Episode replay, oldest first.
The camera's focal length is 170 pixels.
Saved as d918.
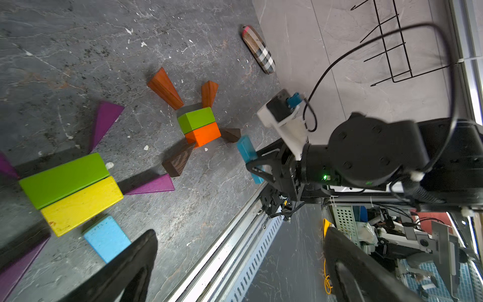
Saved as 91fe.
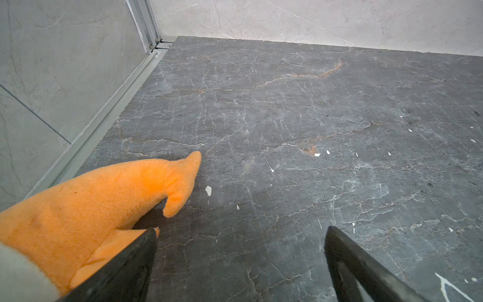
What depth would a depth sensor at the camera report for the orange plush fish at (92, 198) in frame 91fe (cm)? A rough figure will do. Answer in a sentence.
Judging by eye, the orange plush fish at (92, 198) in frame 91fe is 12 centimeters from the camera.
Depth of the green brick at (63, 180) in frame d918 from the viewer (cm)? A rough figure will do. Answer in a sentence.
The camera sees the green brick at (63, 180) in frame d918 at a depth of 17 centimeters.
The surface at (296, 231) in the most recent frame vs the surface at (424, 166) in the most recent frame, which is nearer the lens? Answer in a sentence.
Depth-wise, of the surface at (296, 231) in the most recent frame and the surface at (424, 166) in the most recent frame, the nearer is the surface at (296, 231) in the most recent frame.
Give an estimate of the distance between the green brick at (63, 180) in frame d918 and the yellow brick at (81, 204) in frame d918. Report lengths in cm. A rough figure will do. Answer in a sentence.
The real-world distance between the green brick at (63, 180) in frame d918 and the yellow brick at (81, 204) in frame d918 is approximately 3 centimeters.
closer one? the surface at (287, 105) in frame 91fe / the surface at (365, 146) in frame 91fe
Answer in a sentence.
Of the two, the surface at (287, 105) in frame 91fe and the surface at (365, 146) in frame 91fe, the one nearest the camera is the surface at (365, 146) in frame 91fe.
